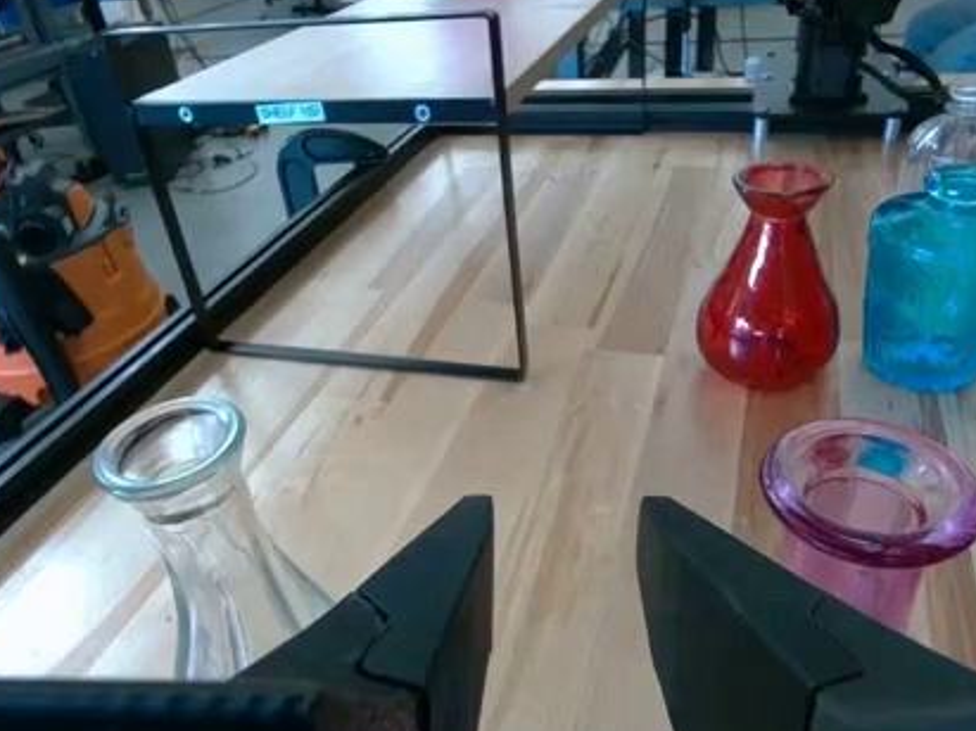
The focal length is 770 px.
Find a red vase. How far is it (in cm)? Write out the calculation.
Location: (768, 321)
Opposite edges: (768, 164), (768, 388)
Size in pixels = 388 - 164 = 224 px
Physical size ≈ 10.5 cm
Distance = focal length * physical size / size in pixels = 770 * 10.5 / 224 = 36.1 cm
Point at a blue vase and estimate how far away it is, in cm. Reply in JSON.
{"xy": [958, 238], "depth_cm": 33.1}
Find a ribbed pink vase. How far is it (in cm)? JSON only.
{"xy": [872, 494], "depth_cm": 12.9}
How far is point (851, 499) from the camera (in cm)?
12.9
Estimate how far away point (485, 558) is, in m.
0.086
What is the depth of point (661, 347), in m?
0.427
